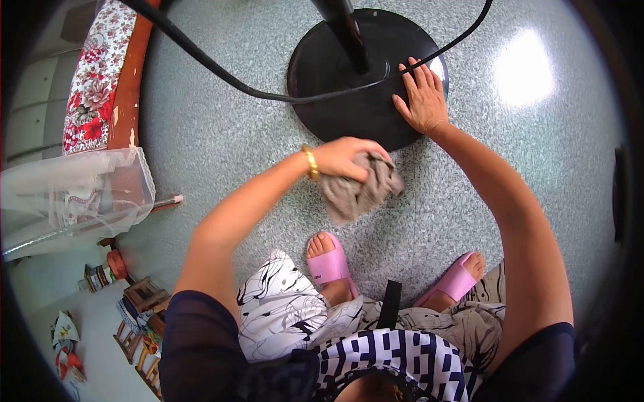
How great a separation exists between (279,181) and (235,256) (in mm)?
500

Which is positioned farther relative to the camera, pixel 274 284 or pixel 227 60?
pixel 227 60

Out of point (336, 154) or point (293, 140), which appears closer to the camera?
point (336, 154)

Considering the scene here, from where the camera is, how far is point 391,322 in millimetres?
281

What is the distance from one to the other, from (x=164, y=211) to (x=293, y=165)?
91.2cm

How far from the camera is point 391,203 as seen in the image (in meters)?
0.440

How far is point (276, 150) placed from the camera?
1.716 feet

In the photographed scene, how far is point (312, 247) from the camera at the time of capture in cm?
50.6

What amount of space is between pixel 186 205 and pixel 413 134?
0.845m

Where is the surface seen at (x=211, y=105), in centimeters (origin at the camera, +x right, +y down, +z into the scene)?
(-34.6, -30.5, 59.6)

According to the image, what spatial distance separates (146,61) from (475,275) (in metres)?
1.906

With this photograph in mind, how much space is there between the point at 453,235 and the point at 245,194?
45.1cm

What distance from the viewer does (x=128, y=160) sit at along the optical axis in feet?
1.653

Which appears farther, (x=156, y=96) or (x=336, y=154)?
(x=156, y=96)

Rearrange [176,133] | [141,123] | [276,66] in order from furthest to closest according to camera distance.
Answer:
[141,123], [176,133], [276,66]

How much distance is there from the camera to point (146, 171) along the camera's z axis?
549 millimetres

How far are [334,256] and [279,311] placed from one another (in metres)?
0.257

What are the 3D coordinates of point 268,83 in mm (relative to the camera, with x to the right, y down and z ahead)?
(-123, -305, 497)

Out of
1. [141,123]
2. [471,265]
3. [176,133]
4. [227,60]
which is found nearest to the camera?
[471,265]

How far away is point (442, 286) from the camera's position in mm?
394

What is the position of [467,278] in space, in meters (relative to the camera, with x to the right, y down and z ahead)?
(0.359, 0.195, 0.355)

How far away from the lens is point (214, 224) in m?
0.269

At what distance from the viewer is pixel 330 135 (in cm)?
46.9
